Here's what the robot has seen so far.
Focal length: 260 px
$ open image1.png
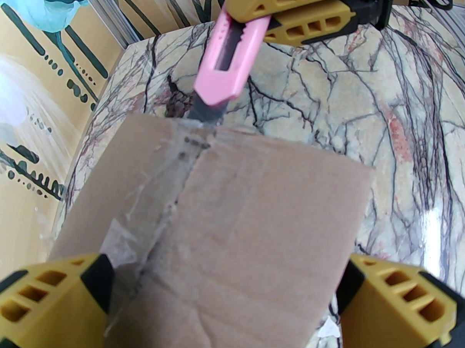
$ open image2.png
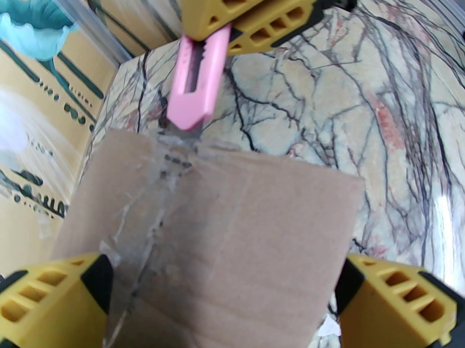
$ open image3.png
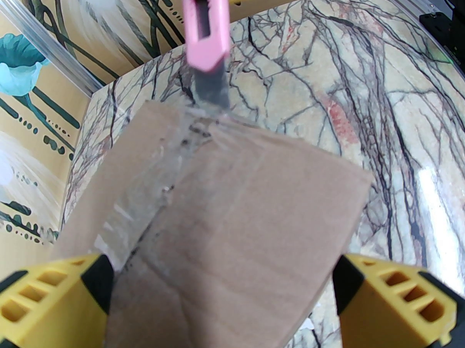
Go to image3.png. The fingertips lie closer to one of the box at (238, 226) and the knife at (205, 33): the box.
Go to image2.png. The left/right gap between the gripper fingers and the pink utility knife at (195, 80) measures 0.6 cm to the left.
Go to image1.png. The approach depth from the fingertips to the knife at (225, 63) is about 6.5 cm.
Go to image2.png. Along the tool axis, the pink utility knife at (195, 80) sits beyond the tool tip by 6.1 cm.
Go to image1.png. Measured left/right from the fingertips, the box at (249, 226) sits 1.4 cm to the right.
